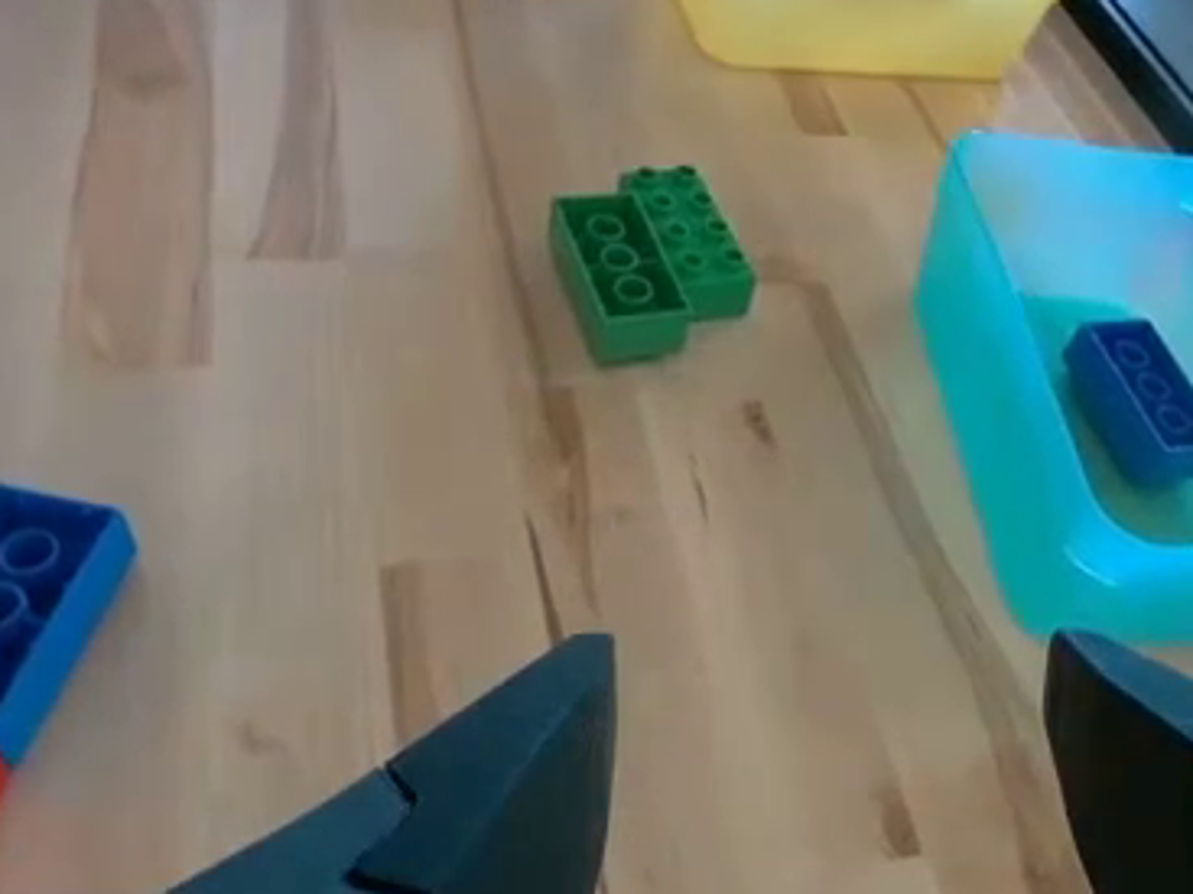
| the blue block located at (1158, 430) max extent | 2.7 inches |
| the green block located at (629, 303) real width | 1.4 inches |
| the blue block located at (1158, 430) span across | 1.5 inches |
